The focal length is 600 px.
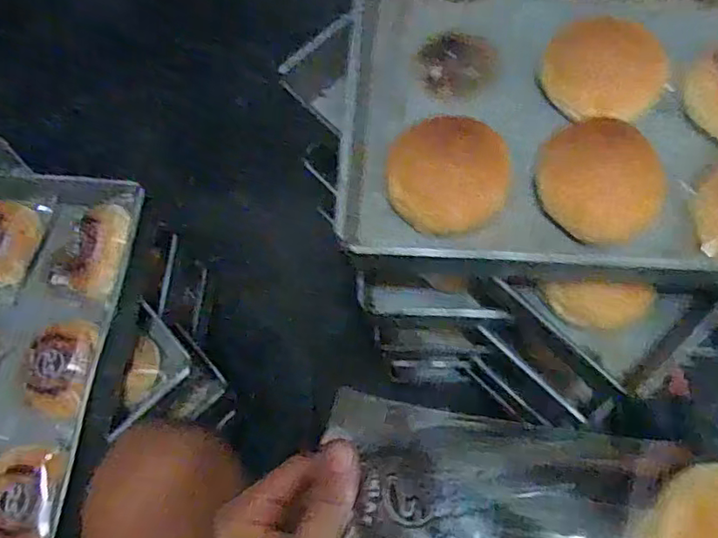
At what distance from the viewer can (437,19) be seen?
1.817 feet

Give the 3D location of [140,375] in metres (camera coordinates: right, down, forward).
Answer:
(-0.237, 0.118, 0.672)

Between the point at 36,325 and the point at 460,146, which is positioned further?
the point at 36,325

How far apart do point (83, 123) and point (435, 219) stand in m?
0.92

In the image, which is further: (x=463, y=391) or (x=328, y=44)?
(x=463, y=391)

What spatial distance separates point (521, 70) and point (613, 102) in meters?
0.09

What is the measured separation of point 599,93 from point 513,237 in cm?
14.1

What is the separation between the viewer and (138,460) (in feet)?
1.41

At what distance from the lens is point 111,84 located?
45.38 inches

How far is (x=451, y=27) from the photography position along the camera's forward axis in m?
0.55

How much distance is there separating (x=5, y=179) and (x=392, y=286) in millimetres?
539

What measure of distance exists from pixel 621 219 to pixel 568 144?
0.07 meters

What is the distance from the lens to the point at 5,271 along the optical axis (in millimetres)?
673

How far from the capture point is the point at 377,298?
23.06 inches

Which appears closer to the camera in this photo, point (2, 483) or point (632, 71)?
point (632, 71)

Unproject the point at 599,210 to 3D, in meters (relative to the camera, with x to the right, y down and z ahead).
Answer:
(0.188, -0.045, 0.450)

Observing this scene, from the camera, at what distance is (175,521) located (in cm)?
43.1

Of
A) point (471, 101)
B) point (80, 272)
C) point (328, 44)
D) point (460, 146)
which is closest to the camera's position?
point (460, 146)

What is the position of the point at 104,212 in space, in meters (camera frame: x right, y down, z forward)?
(-0.262, -0.057, 0.648)

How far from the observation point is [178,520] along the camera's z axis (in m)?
0.43

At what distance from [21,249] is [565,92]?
23.06 inches

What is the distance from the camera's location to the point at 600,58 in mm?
478

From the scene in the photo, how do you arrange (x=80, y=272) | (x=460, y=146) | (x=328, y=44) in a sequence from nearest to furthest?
1. (x=460, y=146)
2. (x=328, y=44)
3. (x=80, y=272)
